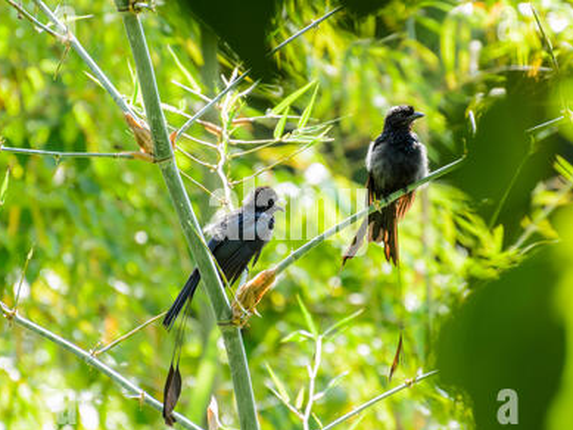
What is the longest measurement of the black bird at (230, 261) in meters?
0.4
